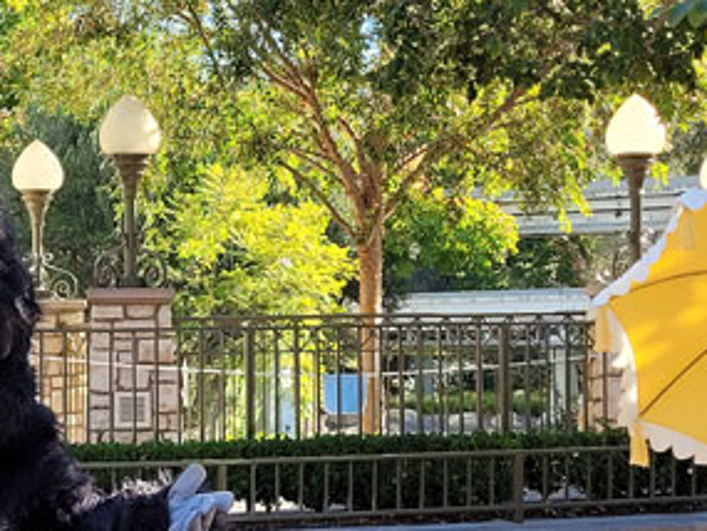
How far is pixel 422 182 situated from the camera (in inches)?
786

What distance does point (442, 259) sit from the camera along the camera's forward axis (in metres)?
36.6

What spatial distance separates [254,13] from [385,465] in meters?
7.06

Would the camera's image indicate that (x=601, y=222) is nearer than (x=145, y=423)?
No

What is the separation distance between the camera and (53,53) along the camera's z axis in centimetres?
1792

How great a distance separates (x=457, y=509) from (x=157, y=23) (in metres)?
10.2

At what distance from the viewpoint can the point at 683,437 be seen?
14.6ft

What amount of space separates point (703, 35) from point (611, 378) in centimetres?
242

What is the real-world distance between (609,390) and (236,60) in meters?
6.74

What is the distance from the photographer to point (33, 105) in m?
30.4

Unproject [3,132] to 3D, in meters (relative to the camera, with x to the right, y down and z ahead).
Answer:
(-7.40, -2.80, 34.19)

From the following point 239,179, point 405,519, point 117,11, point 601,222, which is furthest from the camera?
point 601,222

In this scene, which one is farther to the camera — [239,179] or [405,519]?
[239,179]

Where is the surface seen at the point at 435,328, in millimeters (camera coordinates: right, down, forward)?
(460, 356, 9014)

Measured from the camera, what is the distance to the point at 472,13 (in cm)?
1152

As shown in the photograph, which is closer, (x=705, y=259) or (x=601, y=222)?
(x=705, y=259)

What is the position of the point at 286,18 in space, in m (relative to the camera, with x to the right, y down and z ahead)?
(-0.58, -2.15, 14.12)

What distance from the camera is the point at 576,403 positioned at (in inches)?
383

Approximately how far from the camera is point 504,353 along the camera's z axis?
356 inches

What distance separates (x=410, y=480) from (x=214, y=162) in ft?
54.9

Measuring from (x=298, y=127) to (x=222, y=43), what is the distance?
375 cm

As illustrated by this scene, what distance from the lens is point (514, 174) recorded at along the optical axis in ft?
63.3

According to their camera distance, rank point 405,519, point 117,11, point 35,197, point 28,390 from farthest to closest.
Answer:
point 117,11
point 35,197
point 405,519
point 28,390
